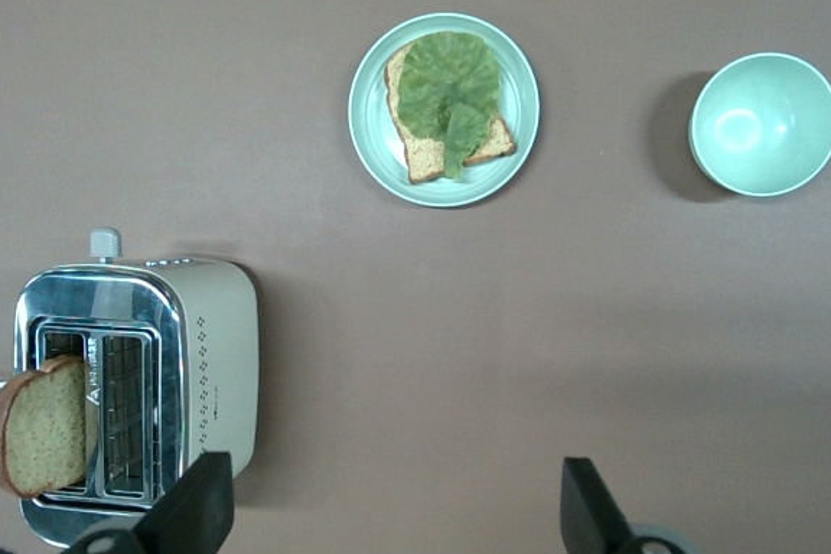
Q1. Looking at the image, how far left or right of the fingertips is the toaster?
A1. Left 0.213 m

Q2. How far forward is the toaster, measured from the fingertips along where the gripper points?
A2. 0.296 m

